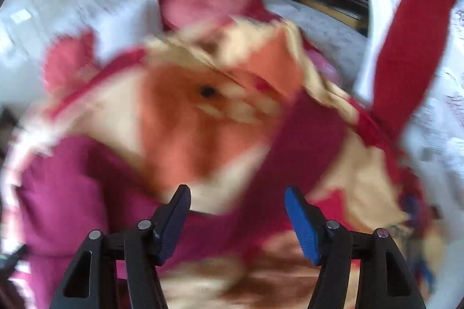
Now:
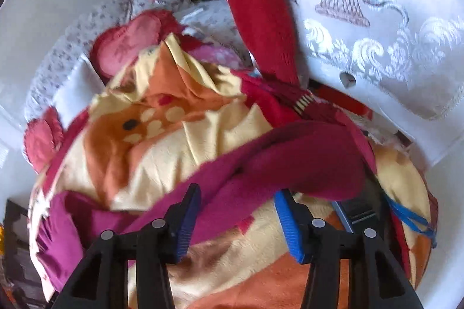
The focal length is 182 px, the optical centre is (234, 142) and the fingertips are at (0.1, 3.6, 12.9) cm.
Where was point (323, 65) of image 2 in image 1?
[419, 136]
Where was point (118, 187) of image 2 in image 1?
[193, 173]
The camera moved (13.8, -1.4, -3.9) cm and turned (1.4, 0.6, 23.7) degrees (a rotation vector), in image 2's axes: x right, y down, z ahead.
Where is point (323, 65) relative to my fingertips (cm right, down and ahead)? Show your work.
Match in image 1: (419, 136)
Lens distortion: too large to triangulate
Estimated depth ≈ 21.5 cm
Right of the camera ≈ 12.3 cm
Down from the camera ≈ -10.6 cm
From the fingertips = (right, down, depth) − fingertips = (12.3, -10.6, 21.5) − (0.1, 3.6, 12.9) = (12.2, -14.2, 8.6) cm
Between the fingers? no
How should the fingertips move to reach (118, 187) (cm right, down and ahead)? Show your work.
Match in image 1: (193, 173)
Lens distortion: too large to triangulate
Estimated depth ≈ 21.3 cm
Right of the camera ≈ -16.3 cm
Down from the camera ≈ 6.4 cm
From the fingertips = (right, down, depth) − fingertips = (-16.3, 6.4, 21.3) − (0.1, 3.6, 12.9) = (-16.4, 2.8, 8.4) cm
Between the fingers? no
